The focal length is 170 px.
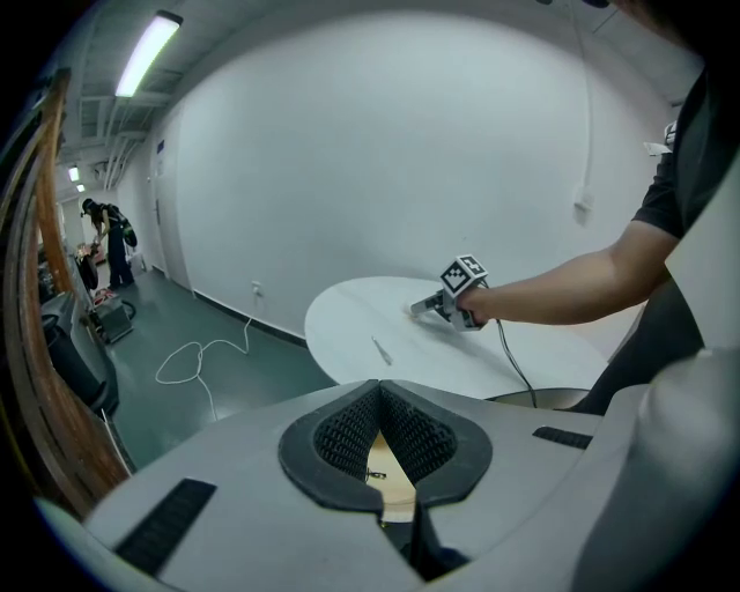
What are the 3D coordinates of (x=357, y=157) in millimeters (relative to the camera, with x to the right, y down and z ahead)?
(-71, -623, 670)

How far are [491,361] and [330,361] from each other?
0.39 metres

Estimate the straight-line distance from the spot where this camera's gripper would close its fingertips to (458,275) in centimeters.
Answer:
30.9

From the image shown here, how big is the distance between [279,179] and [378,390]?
1.12m

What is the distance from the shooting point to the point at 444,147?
1.845ft

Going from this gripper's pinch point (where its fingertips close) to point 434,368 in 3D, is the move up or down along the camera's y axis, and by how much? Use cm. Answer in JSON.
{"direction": "down", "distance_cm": 10.3}

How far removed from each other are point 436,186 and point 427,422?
2.663 feet

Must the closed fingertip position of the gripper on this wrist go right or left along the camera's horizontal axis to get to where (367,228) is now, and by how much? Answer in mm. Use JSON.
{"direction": "left", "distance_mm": 38}

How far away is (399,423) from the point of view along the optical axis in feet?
0.27

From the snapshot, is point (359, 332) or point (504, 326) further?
point (504, 326)

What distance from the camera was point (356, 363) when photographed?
33.3 cm

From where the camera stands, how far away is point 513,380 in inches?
12.65

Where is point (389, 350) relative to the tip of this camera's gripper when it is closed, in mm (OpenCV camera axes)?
(27, 70, 266)

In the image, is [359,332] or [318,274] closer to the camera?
[359,332]

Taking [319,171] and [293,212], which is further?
[293,212]

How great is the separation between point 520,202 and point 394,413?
35.34 inches

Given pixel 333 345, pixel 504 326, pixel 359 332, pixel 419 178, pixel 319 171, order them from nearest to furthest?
pixel 333 345 < pixel 359 332 < pixel 504 326 < pixel 419 178 < pixel 319 171

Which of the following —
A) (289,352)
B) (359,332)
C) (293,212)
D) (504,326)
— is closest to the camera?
(359,332)

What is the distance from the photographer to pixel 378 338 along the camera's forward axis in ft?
1.34

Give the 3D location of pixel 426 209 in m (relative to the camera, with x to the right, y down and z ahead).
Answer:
(0.228, -0.371, 0.697)

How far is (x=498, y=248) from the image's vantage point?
665 mm

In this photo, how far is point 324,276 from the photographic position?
38.40 inches

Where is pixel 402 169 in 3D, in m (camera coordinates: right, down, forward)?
(0.126, -0.541, 0.649)

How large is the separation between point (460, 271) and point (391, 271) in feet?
1.71

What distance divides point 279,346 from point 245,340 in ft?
0.99

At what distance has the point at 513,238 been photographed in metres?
0.63

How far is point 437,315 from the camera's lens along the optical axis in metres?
0.54
